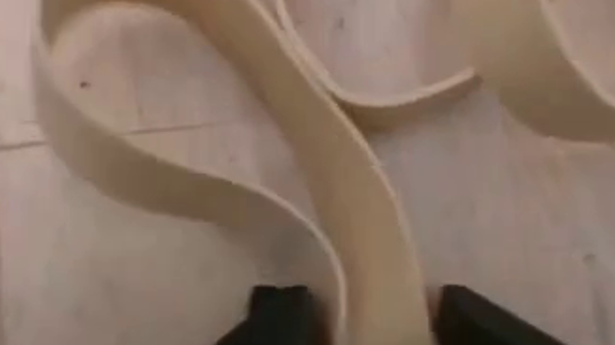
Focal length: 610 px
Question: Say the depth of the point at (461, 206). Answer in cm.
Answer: 10.0 centimetres

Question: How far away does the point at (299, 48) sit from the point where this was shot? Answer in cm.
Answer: 9.5 centimetres

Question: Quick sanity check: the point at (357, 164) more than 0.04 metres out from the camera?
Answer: yes

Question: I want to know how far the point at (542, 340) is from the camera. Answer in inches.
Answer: 3.1 inches

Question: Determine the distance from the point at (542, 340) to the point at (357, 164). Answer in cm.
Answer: 3.6 centimetres

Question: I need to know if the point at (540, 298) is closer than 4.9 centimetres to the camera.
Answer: no

